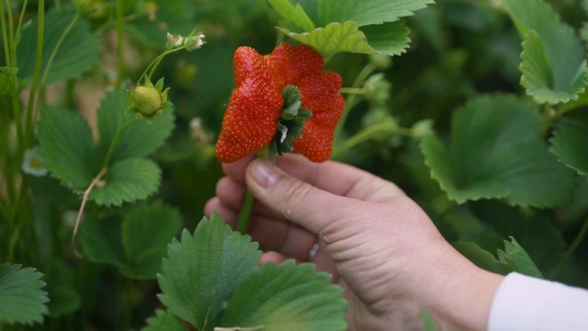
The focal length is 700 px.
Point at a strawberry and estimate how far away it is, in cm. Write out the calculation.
Location: (269, 103)
Opposite edges: (222, 128), (340, 76)
Span in the image = sqrt((340 - 222)^2 + (128 - 76)^2) = 129 px
Real span ≈ 7.0 cm
Depth = focal length * real span / span in the image = 700 * 7.0 / 129 = 38.0 cm
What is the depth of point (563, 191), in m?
0.442
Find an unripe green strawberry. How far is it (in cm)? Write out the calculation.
Location: (149, 100)
Opposite edges: (134, 113), (163, 86)
Span in the image = sqrt((163 - 134)^2 + (113 - 86)^2) = 40 px
Real span ≈ 2.0 cm
Depth = focal length * real span / span in the image = 700 * 2.0 / 40 = 35.0 cm
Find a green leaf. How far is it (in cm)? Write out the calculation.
Location: (497, 156)
Opposite edges: (426, 136), (573, 181)
Span in the image = sqrt((573 - 426)^2 + (181 - 136)^2) = 154 px
Real span ≈ 10.3 cm
Depth = focal length * real span / span in the image = 700 * 10.3 / 154 = 46.8 cm
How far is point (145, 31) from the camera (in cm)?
48.4
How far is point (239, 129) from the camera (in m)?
0.367
